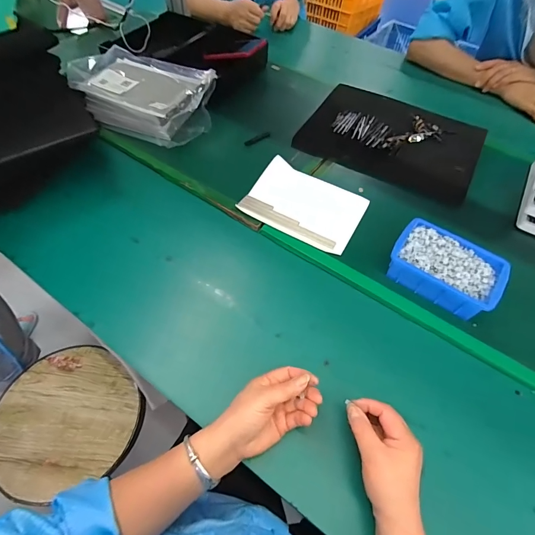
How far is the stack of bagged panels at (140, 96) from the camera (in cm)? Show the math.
Endpoints: (67, 79), (210, 116)
Physical size ≈ 31.2 cm
Size in pixels = √((210 − 67)² + (116 − 79)²) = 148 px
Focal length ≈ 330 px
Distance = focal length × physical size / size in pixels = 330 × 31.2 / 148 = 69.6 cm
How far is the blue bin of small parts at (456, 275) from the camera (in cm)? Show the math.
Endpoints: (394, 245), (501, 298)
Physical size ≈ 17.9 cm
Size in pixels = √((501 − 394)² + (298 − 245)²) = 119 px
Distance = focal length × physical size / size in pixels = 330 × 17.9 / 119 = 49.6 cm
